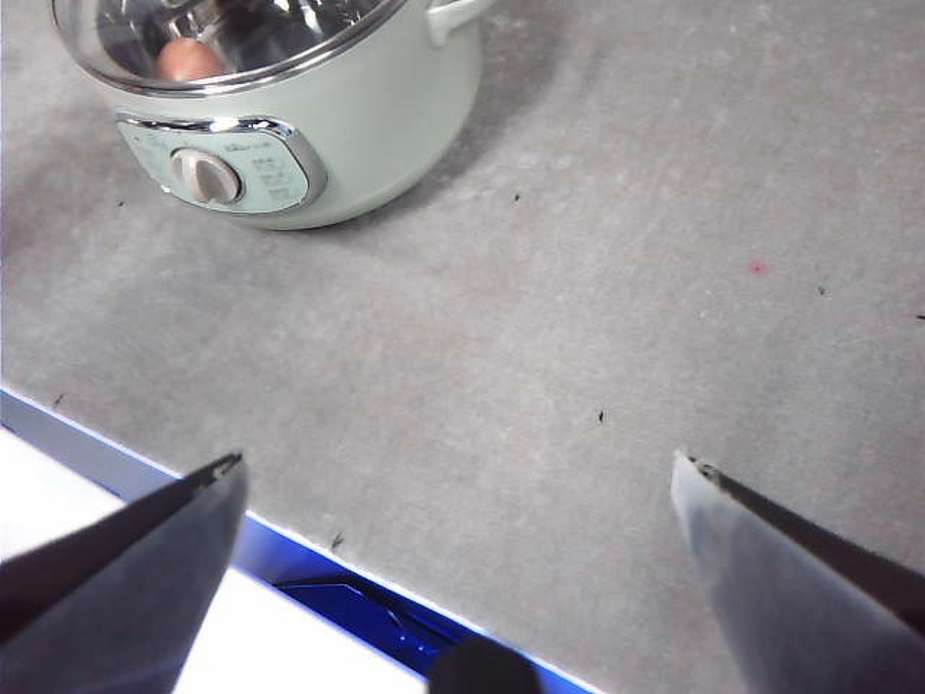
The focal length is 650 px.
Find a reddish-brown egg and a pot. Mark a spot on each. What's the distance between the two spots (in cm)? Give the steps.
Reddish-brown egg: at (185, 60), depth ≈ 41.4 cm
Pot: at (377, 117), depth ≈ 36.9 cm
Offset across the image ≈ 13.8 cm
Depth offset = 41.4 − 36.9 = 4.5 cm
Total distance = √(offset across the image² + depth offset²) = √(13.8² + 4.5²) = 14.5 cm
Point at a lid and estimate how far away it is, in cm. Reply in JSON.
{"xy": [262, 35], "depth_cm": 45.8}
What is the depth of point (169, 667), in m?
0.102
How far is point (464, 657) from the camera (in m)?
0.192
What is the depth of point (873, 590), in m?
0.084
